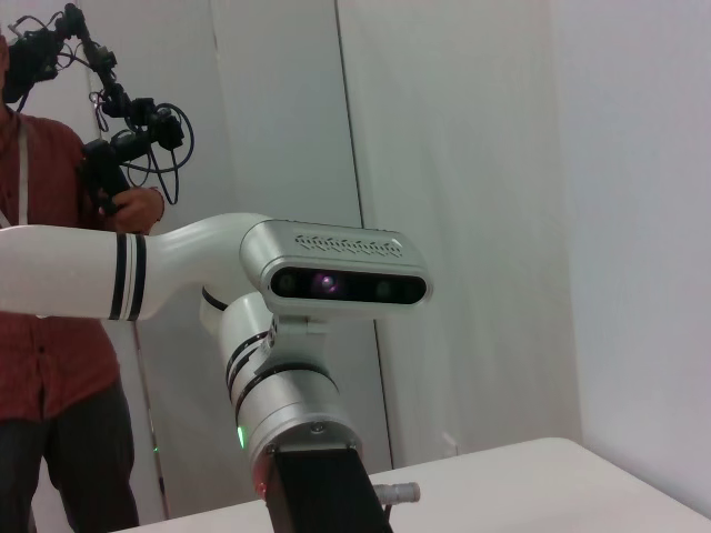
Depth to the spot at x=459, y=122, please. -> It's 135.4 cm away.
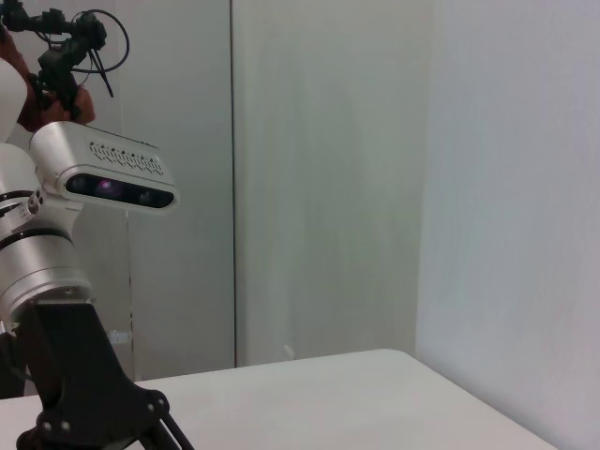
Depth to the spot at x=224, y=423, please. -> It's 57.4 cm away.
